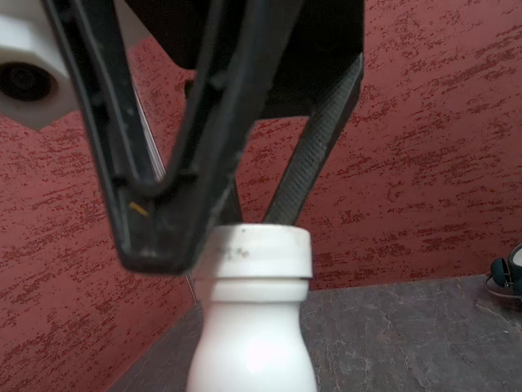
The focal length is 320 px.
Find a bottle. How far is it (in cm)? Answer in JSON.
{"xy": [253, 377], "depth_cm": 6.9}
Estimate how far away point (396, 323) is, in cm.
45.1
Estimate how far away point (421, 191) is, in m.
0.546
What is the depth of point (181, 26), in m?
0.104
